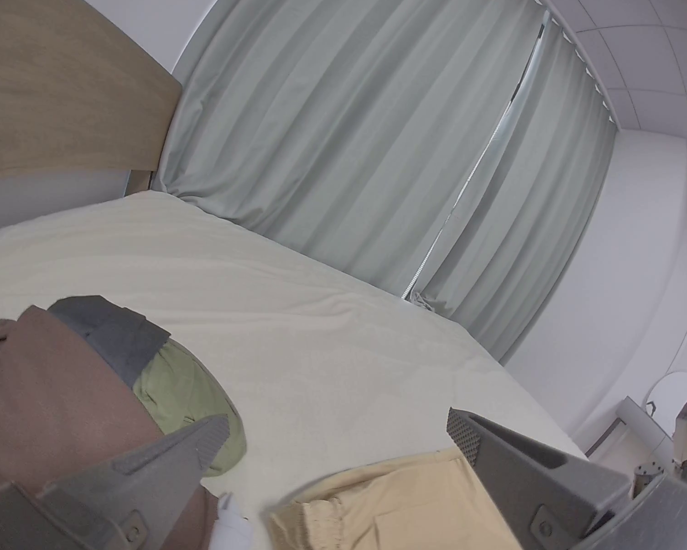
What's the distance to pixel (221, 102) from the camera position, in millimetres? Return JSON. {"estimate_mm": 810}
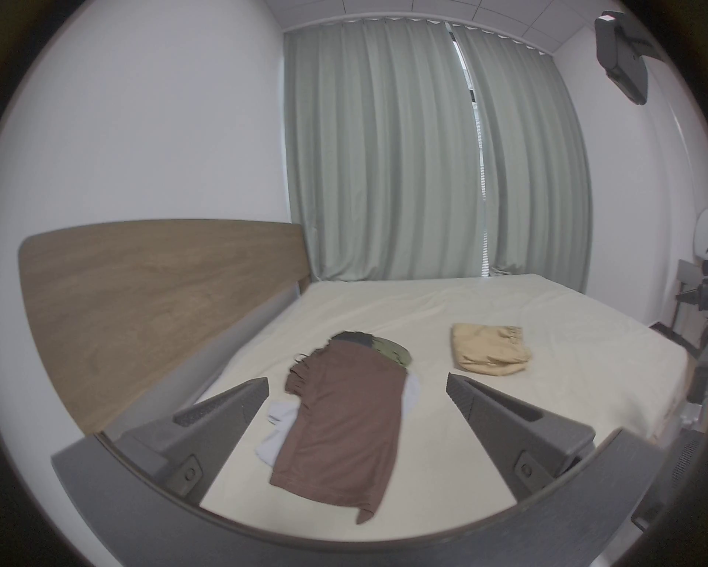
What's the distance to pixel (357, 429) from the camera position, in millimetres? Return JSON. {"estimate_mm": 313}
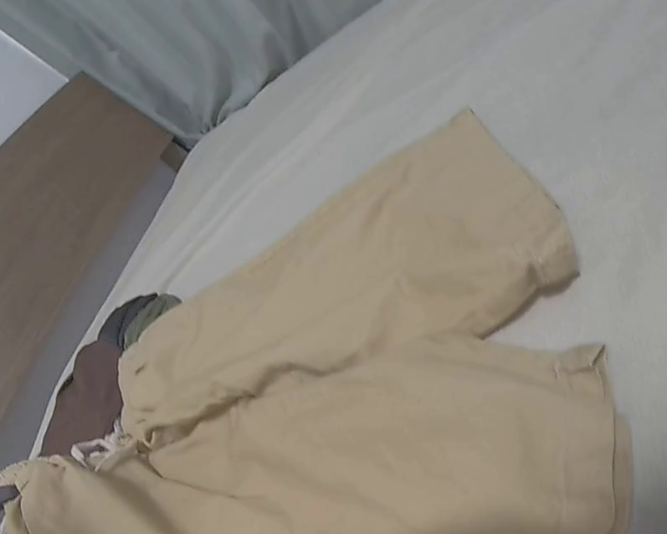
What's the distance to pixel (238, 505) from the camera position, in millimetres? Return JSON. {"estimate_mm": 238}
